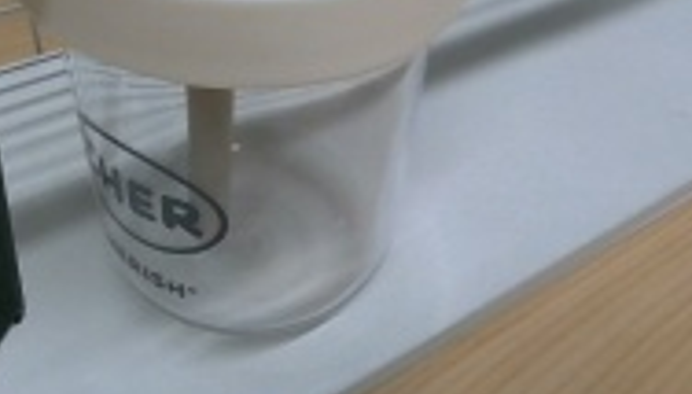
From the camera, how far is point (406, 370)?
0.675ft

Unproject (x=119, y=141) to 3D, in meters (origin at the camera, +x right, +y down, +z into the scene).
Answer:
(-0.041, -0.010, 0.146)

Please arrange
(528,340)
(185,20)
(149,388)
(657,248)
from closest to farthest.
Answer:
(185,20) < (149,388) < (528,340) < (657,248)

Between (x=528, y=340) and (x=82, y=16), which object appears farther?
(x=528, y=340)

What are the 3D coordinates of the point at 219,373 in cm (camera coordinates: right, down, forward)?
(-2.9, 4.0, 18.4)

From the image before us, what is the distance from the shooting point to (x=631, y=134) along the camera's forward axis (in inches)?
10.08

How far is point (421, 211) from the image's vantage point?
0.225 metres

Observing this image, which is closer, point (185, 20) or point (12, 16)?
point (185, 20)

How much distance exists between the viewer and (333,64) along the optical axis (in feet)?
0.397

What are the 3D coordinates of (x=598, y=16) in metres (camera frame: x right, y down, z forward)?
(0.096, -0.069, 0.303)

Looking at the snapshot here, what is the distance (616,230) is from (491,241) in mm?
41

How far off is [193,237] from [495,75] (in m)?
0.148

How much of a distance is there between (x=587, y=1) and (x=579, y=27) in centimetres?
2.1

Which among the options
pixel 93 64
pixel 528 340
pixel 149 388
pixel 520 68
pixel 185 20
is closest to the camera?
pixel 185 20

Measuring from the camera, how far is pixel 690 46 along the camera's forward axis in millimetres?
295

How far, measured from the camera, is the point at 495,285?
8.21 inches

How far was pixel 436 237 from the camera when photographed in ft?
0.715

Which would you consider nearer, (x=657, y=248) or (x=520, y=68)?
(x=657, y=248)

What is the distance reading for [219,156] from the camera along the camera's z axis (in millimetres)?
141

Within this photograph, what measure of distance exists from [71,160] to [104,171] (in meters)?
0.076

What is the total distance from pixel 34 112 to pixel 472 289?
13.9 cm

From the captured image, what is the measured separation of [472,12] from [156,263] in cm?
17.6

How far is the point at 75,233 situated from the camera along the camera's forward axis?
8.22 inches
